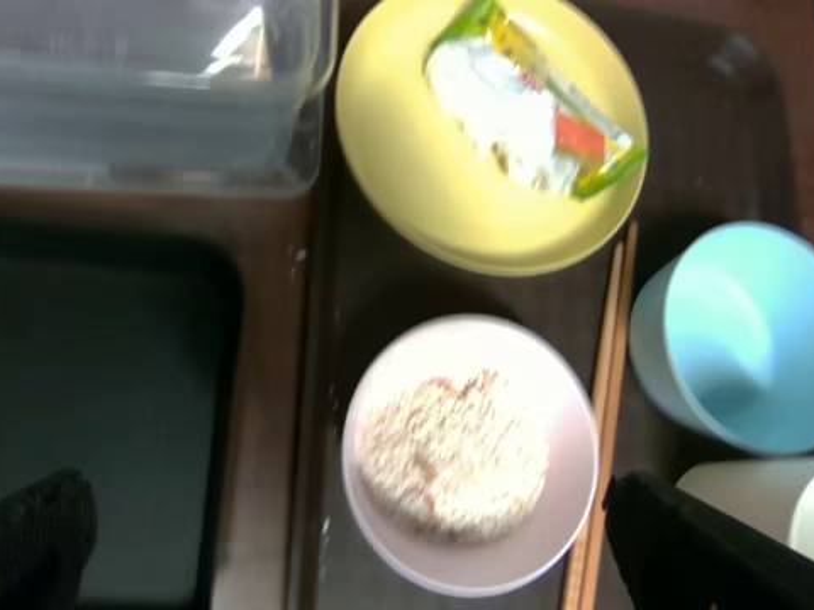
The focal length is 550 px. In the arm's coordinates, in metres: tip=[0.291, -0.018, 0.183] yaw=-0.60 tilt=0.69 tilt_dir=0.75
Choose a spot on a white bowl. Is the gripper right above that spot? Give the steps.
White bowl: at (460, 344)
Spot straight below the gripper: (279, 453)
Gap right in the picture: about 0.084 m
Gap up in the picture: about 0.054 m
Picture right, in the arm's axes = (cos(yaw), sin(yaw)) = (cos(-0.60), sin(-0.60)) = (0.825, -0.565)
Picture up, in the arm's axes = (-sin(yaw), cos(yaw)) = (0.565, 0.825)
Move = gap right * picture right + gap up * picture up = 0.084 * (0.825, -0.565) + 0.054 * (0.565, 0.825) = (0.100, -0.003) m
New position = tip + move = (0.291, -0.018) + (0.100, -0.003) = (0.391, -0.021) m
Distance to move = sqrt(0.100^2 + (-0.003)^2) = 0.100 m
Lined up (within 0.02 m)? 0.100 >= 0.02, so no
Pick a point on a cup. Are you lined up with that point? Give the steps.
Cup: at (747, 338)
Spot straight below the gripper: (279, 453)
Gap right in the picture: about 0.275 m
Gap up in the picture: about 0.067 m
Picture right, in the arm's axes = (cos(yaw), sin(yaw)) = (cos(-0.60), sin(-0.60)) = (0.825, -0.565)
Picture up, in the arm's axes = (-sin(yaw), cos(yaw)) = (0.565, 0.825)
Move = gap right * picture right + gap up * picture up = 0.275 * (0.825, -0.565) + 0.067 * (0.565, 0.825) = (0.265, -0.100) m
New position = tip + move = (0.291, -0.018) + (0.265, -0.100) = (0.556, -0.118) m
Distance to move = sqrt(0.265^2 + (-0.100)^2) = 0.283 m
Lined up (within 0.02 m)? 0.283 >= 0.02, so no
